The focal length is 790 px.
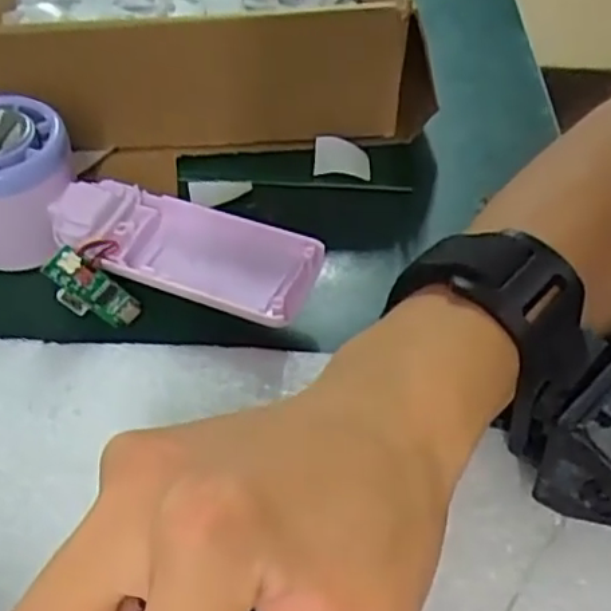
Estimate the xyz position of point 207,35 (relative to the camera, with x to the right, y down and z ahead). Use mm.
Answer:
(-43, -118, 340)

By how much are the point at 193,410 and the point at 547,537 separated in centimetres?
12.3

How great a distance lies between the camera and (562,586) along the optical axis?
239mm

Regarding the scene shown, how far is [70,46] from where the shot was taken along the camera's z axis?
1.119 ft

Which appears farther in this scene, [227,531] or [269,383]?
[269,383]

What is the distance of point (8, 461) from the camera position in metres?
0.26

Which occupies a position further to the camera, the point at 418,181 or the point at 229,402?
the point at 418,181

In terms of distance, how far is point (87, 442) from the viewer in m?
0.27

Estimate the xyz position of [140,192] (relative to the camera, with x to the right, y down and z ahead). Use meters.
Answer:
(-0.071, -0.048, 0.331)

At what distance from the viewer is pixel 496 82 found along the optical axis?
0.44 meters

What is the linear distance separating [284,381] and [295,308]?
1.08 inches

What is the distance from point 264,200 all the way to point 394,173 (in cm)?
6.9

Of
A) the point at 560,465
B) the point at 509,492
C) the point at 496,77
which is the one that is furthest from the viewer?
the point at 496,77

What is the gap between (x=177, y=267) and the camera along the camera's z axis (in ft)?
1.07

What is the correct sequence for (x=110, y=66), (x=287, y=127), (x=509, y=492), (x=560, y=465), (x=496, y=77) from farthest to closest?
(x=496, y=77) → (x=287, y=127) → (x=110, y=66) → (x=509, y=492) → (x=560, y=465)

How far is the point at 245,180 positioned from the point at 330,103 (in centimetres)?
5.5

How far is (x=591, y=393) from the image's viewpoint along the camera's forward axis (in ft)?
0.79

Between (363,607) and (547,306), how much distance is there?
11.4 cm

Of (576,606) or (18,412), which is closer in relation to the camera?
(576,606)

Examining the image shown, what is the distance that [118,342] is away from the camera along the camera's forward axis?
0.30 m

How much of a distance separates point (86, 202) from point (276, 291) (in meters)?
0.09

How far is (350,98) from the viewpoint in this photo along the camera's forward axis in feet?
1.24

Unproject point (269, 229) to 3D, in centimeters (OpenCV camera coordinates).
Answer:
(-1.4, -3.1, 31.5)
